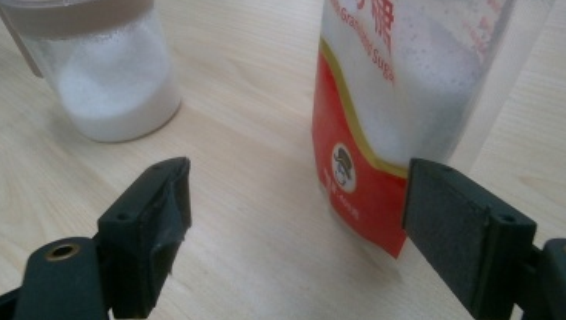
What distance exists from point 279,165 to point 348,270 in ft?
0.242

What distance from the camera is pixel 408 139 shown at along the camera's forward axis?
0.306ft

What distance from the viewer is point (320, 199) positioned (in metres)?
0.183

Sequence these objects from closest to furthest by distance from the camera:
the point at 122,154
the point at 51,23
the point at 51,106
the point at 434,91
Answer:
the point at 434,91
the point at 51,23
the point at 122,154
the point at 51,106

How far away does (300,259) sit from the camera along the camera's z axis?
0.521 ft

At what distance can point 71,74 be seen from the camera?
7.18 inches

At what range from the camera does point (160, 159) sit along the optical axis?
0.208m

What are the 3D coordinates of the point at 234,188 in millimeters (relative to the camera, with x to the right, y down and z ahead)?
(-28, 16, 190)

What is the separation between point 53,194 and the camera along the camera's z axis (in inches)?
7.57

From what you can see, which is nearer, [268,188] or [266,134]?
[268,188]

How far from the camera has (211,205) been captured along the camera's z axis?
18.3 centimetres

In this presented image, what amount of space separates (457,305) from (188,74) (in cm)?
24.5

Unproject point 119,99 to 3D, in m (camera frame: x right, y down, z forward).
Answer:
(-0.100, -0.037, 0.198)

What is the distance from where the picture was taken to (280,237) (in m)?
0.167

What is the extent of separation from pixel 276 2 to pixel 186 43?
128mm

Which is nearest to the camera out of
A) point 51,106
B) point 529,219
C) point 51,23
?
point 529,219

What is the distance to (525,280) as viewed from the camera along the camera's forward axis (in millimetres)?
69

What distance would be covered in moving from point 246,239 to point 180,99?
0.126 m

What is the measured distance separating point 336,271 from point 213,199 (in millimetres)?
76

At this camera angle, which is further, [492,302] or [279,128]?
[279,128]

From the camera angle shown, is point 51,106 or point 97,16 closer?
point 97,16

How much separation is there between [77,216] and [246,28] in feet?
0.793

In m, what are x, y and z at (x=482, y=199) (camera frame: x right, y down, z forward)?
(0.044, 0.009, 0.075)
